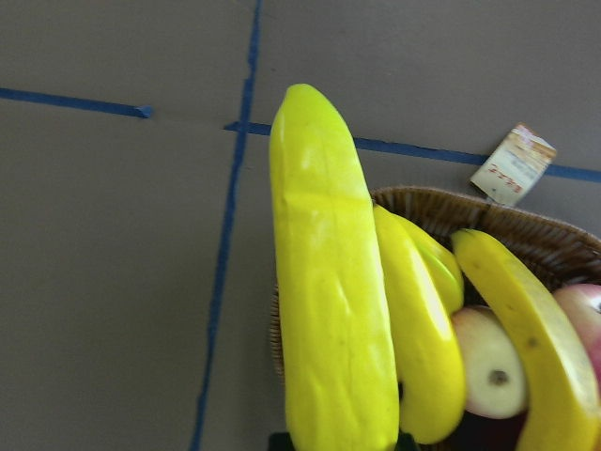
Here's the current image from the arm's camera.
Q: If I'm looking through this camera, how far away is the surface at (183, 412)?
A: Approximately 40.4 centimeters.
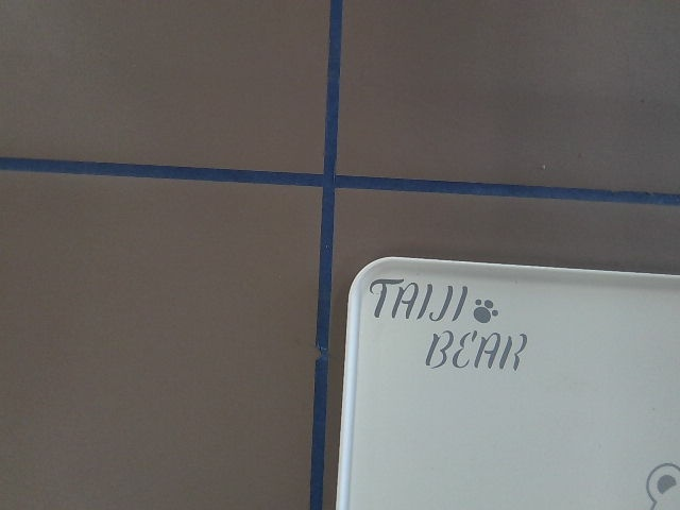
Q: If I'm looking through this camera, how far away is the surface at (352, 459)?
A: Approximately 38.5 centimeters.
